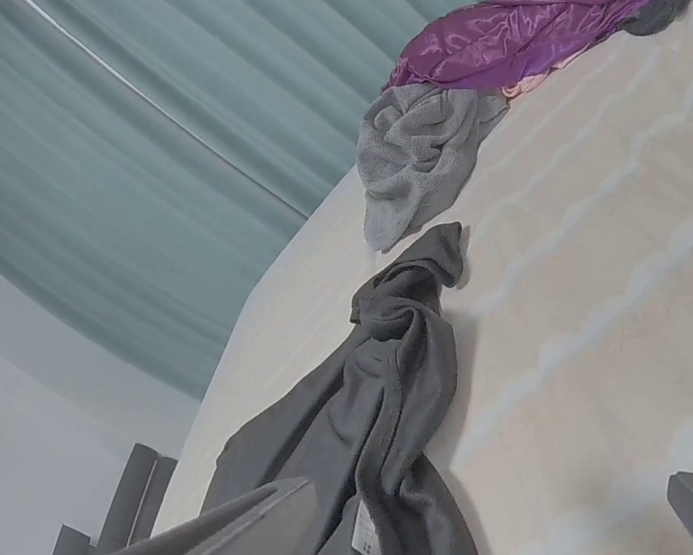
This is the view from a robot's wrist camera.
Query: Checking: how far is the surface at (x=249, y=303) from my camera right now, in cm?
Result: roughly 158.8 cm
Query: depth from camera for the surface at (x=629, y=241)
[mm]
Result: roughly 158 mm
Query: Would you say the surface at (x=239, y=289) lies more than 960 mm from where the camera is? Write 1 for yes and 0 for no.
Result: 1
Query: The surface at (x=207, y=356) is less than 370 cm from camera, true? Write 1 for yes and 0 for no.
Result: 1
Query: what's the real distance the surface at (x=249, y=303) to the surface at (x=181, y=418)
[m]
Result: roughly 1.484 m
